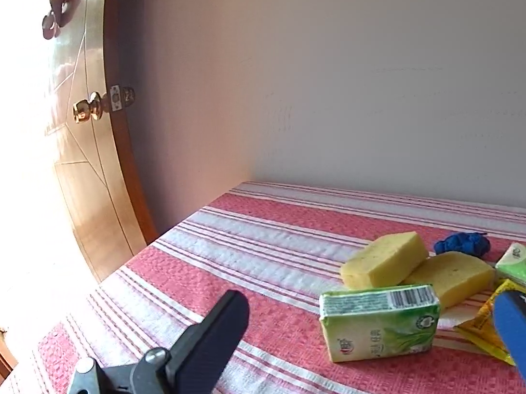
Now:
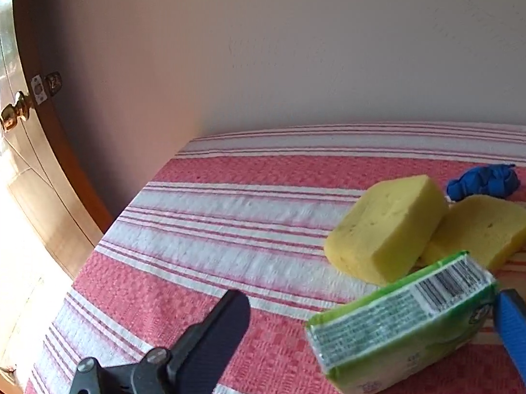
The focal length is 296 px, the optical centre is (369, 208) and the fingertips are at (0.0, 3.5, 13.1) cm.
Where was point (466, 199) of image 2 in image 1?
[445, 253]
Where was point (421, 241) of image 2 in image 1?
[404, 271]
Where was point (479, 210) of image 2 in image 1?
[451, 260]
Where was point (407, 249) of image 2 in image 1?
[393, 274]
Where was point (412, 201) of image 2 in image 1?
[402, 245]
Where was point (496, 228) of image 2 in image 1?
[459, 272]
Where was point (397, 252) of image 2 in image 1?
[385, 274]
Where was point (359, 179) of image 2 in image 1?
[374, 234]
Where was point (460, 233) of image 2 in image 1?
[433, 272]
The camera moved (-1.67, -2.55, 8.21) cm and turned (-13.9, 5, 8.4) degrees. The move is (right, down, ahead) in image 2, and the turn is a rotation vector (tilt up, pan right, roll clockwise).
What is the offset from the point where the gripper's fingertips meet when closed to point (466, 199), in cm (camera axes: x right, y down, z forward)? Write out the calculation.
Match in image 1: (445, 253)
Lens distortion: small
Without the rotation = (445, 253) rotated by (13.9, -5, -8.4) degrees = (418, 171)
Disparity in x = 418 - 466 = -48 px
Pixels from centre = 418 - 369 = 49 px
Depth = (focal length * move right - pixels from centre * move ahead) / disparity = (296 * (-1.67) - 49 * 8.21) / (-48) = (-494.32 - 402.29) / (-48) = -896.61 / (-48) = 18.7 cm
Right of the camera ≈ 6.4 cm
Down from the camera ≈ -0.6 cm
Offset = (right, down, depth) - fingertips = (6.4, -0.6, 18.7) - (0.0, 3.5, 13.1) = (6.4, -4.1, 5.6) cm
Is that point where the fingertips would close? no
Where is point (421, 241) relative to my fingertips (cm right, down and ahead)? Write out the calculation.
Match in image 1: (404, 271)
Lens distortion: small
Without the rotation = (404, 271) rotated by (13.9, -5, -8.4) degrees = (381, 195)
Disparity in y = 195 - 241 = -46 px
Pixels from centre = 195 - 208 = -13 px
Depth = (focal length * move down - pixels from centre * move ahead) / disparity = (296 * (-2.55) - (-13) * 8.21) / (-46) = (-754.8 - (-106.73)) / (-46) = -648.07 / (-46) = 14.1 cm
Right of the camera = (x - centre x) * depth / focal length = (421 - 369) * 14.1 / 296 = 2.5 cm
Down from the camera = (y - centre y) * depth / focal length = (241 - 208) * 14.1 / 296 = 1.6 cm
Offset = (right, down, depth) - fingertips = (2.5, 1.6, 14.1) - (0.0, 3.5, 13.1) = (2.5, -1.9, 1.0) cm
Is that point where the fingertips would close? maybe
